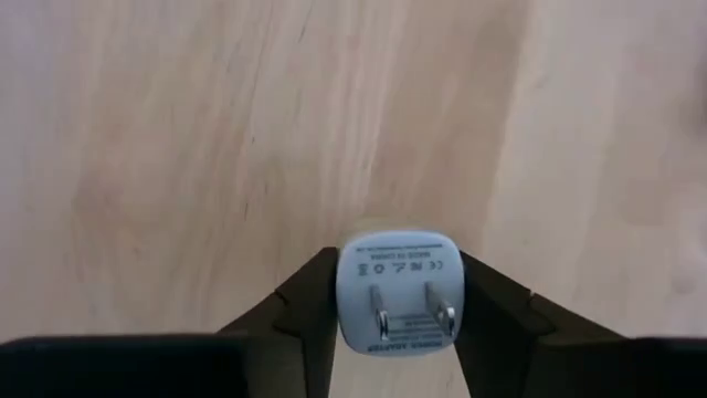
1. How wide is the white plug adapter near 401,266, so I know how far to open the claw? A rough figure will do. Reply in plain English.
Around 30 millimeters, I'd say.
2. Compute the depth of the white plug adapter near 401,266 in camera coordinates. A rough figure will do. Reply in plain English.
Somewhere near 81 millimeters.
